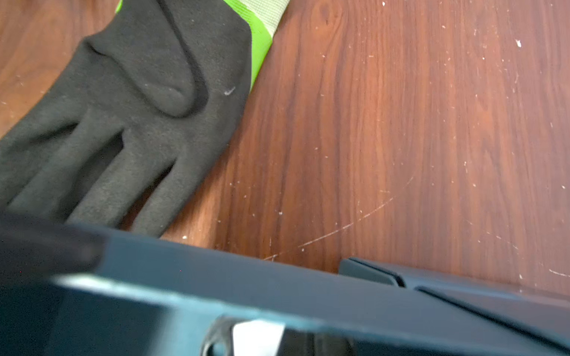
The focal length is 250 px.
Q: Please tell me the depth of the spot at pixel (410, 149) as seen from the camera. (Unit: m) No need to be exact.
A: 0.23 m.
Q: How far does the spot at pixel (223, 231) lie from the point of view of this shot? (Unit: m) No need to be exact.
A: 0.18 m.
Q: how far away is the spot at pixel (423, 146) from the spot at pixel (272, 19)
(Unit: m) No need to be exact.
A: 0.18 m.
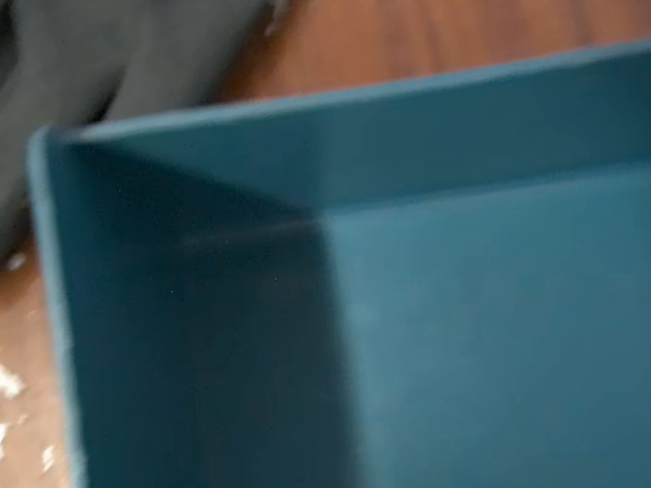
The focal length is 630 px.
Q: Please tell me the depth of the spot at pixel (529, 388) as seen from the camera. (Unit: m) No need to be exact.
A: 0.15 m.
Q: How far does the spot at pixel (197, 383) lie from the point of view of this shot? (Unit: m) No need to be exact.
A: 0.15 m.
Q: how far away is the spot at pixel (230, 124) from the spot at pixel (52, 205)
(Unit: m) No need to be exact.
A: 0.03 m.
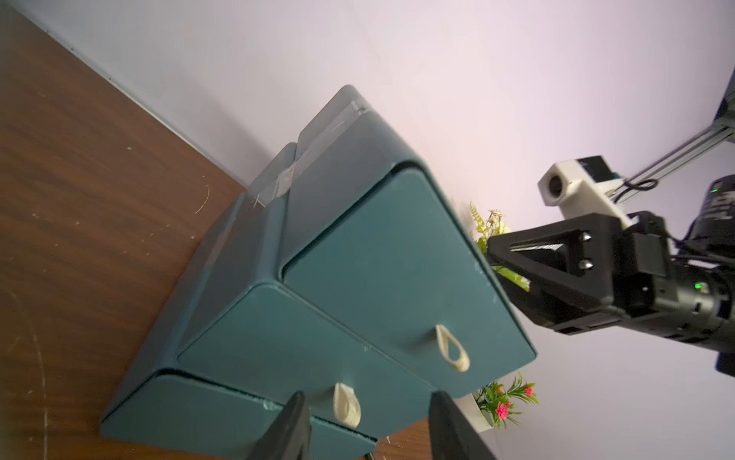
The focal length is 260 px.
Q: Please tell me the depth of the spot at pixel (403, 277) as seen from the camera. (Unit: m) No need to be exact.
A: 0.12 m.
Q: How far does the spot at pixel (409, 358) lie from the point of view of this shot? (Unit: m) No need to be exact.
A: 0.16 m.
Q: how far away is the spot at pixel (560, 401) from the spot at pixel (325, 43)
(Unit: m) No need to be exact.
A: 0.82 m.
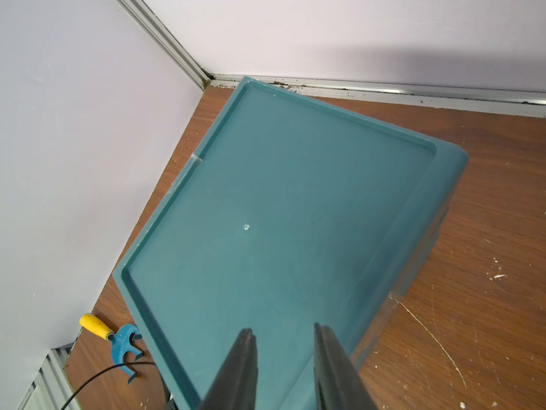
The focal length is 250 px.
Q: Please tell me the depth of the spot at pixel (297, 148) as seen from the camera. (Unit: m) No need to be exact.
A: 0.18 m.
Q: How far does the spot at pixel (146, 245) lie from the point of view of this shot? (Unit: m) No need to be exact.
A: 0.22 m.
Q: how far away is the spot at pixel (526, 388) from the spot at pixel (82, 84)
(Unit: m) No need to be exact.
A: 0.79 m.
